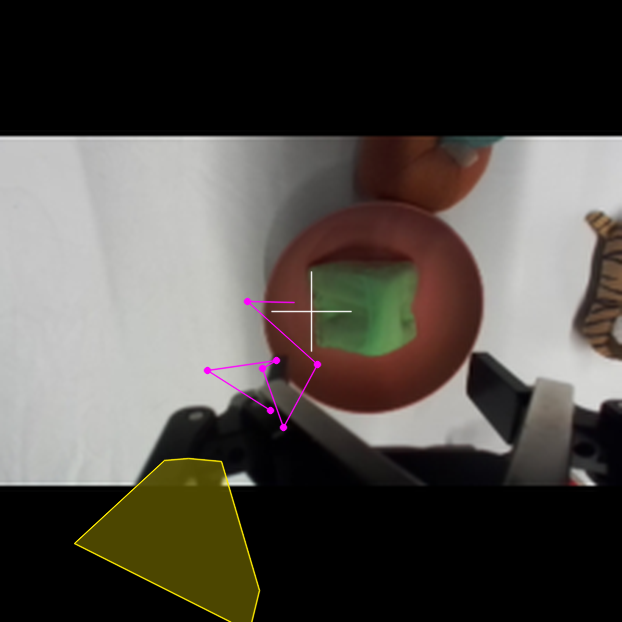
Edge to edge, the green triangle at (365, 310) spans 8.5cm.
